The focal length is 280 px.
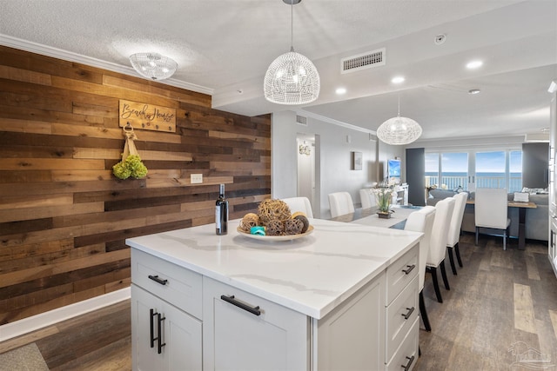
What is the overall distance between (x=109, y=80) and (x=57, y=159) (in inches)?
35.6

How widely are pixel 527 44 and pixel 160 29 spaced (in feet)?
8.40

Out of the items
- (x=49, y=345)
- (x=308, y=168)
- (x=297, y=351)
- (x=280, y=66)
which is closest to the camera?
(x=297, y=351)

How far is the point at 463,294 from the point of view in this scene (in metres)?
2.92

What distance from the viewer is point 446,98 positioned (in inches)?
166

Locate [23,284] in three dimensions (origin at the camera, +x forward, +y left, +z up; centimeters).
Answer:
(231, 209, -81)

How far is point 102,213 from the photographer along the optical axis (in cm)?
274

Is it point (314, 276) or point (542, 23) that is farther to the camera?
point (542, 23)

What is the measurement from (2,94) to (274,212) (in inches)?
94.1

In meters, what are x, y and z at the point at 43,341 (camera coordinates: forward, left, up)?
(2.19, 1.83, -1.21)

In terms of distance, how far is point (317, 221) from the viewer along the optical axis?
2.11m

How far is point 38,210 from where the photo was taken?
7.74 feet

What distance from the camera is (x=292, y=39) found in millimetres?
2271

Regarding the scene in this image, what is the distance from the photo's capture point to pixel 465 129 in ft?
23.6

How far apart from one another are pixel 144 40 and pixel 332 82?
1.65 m

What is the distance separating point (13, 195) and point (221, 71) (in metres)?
2.11

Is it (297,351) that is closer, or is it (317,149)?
(297,351)

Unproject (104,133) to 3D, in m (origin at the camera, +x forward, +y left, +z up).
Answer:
(2.74, 1.69, 0.51)

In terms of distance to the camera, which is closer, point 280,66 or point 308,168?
point 280,66

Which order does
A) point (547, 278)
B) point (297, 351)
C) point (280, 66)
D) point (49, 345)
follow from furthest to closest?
point (547, 278) > point (49, 345) > point (280, 66) > point (297, 351)

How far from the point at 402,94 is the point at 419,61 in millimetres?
1954

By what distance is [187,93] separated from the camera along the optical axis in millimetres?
3422

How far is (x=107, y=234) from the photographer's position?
2.78 meters
